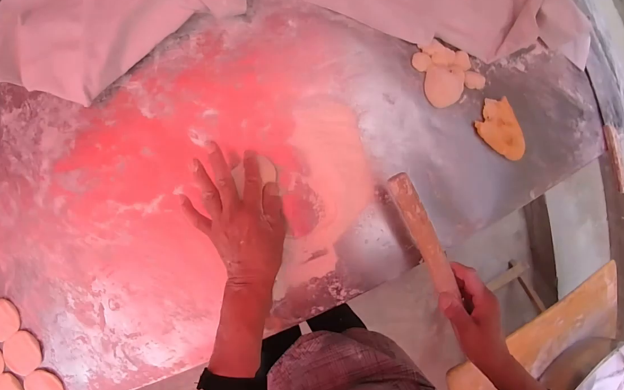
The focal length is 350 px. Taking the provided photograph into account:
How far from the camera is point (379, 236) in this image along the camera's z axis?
0.440 meters

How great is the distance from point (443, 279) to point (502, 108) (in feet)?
0.808

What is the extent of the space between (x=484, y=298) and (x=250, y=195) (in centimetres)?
28.8

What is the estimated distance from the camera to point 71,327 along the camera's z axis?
43.0 centimetres

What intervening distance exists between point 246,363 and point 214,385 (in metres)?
0.042

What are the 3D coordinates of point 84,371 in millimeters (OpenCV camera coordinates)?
(-384, 288, 436)

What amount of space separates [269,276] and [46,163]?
1.260 feet

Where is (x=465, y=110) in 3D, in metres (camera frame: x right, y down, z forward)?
(0.208, -0.120, 0.428)

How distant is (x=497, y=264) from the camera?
46.60 inches

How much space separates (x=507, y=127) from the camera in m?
0.413

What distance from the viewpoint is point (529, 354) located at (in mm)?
735

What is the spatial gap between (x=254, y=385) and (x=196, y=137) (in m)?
0.307

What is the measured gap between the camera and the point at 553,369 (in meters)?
0.737

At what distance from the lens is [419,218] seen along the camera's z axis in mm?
366

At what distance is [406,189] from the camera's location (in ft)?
1.185

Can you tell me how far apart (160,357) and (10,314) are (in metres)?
0.330

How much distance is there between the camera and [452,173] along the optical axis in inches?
17.16

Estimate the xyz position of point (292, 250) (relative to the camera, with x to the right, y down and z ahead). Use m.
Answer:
(-0.024, 0.070, 0.431)
